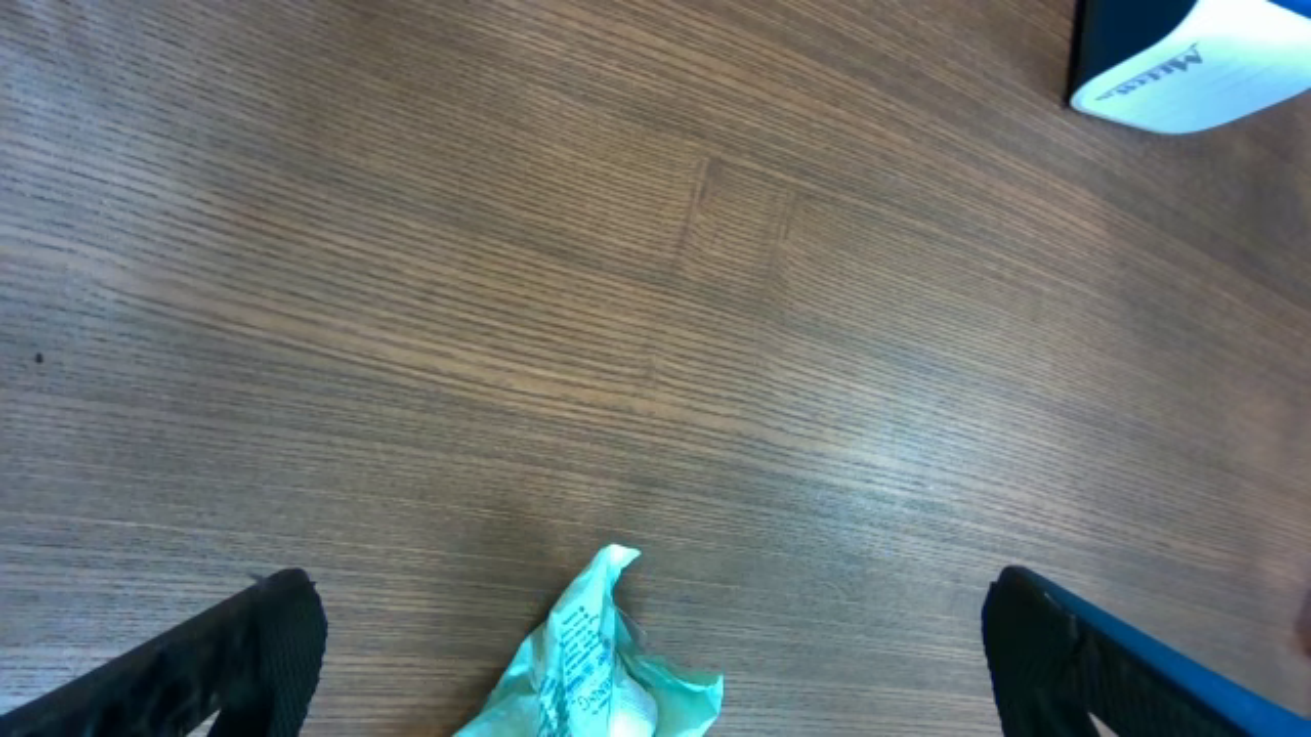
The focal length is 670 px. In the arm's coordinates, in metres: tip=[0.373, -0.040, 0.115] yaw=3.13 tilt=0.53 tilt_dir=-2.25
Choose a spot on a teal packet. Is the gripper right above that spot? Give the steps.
Teal packet: pixel (584, 686)
Where the gripper would land: (519, 455)
Gap right in the image ~ 0.013 m
Gap up in the image ~ -0.060 m
Image right, in the arm's axes = (cos(yaw), sin(yaw)) = (cos(3.13), sin(3.13)) = (-1.000, 0.012)
Image up, in the arm's axes = (-sin(yaw), cos(yaw)) = (-0.012, -1.000)
Move = gap right * image right + gap up * image up = 0.013 * (-1.000, 0.012) + (-0.060) * (-0.012, -1.000) = (-0.012, 0.060) m
New position = tip + move = (0.373, -0.040) + (-0.012, 0.060) = (0.361, 0.020) m
Distance to move = sqrt((-0.012)**2 + 0.060**2) = 0.061 m
Lined up (within 0.02 m)? 0.061 >= 0.02, so no
